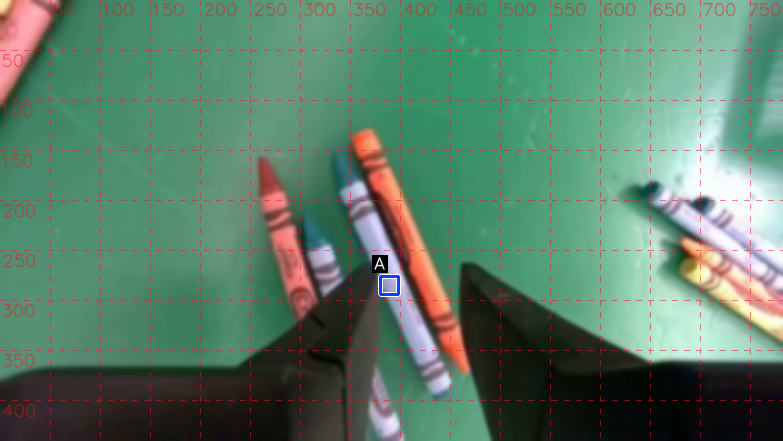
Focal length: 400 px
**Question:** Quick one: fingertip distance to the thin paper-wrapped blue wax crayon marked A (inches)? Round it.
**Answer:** 1 in

